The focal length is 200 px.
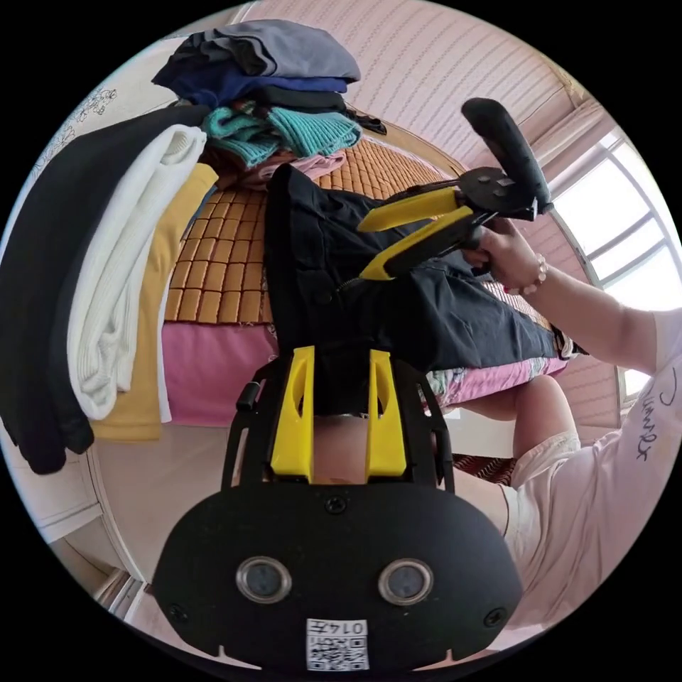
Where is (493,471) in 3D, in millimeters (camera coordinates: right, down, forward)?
(387, 317, 369)

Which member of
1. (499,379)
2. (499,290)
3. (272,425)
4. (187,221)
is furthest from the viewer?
(499,290)

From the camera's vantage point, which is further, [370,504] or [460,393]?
[460,393]

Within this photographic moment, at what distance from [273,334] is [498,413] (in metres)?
0.821

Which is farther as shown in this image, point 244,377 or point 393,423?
point 244,377

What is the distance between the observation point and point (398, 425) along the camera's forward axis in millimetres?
75

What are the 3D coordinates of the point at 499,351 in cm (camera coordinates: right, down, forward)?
(34.6, 0.7, 36.3)

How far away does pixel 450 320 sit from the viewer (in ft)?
0.968

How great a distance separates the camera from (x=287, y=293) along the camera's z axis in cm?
22.4

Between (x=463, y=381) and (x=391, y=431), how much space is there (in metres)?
0.318

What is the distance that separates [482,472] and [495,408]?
0.318 meters

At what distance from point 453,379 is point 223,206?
47.7 centimetres

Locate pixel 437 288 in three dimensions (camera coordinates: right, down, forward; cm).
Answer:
(15.0, -9.5, 29.2)

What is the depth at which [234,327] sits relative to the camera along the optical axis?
0.206 metres

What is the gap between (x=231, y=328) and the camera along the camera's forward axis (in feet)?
0.672

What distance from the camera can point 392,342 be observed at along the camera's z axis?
24.1cm

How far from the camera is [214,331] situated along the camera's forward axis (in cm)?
19.8

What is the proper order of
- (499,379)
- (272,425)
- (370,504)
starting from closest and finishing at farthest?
(370,504) → (272,425) → (499,379)

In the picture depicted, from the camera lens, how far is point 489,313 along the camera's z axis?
0.361 metres

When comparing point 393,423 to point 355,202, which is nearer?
point 393,423

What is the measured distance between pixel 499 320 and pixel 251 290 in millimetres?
493

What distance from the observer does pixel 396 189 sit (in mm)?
436

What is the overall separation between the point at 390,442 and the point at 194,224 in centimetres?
35.7
